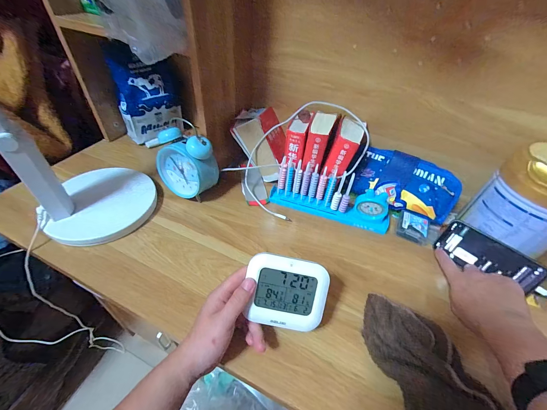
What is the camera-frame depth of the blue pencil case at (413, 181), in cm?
52.6
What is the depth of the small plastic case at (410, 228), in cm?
50.3
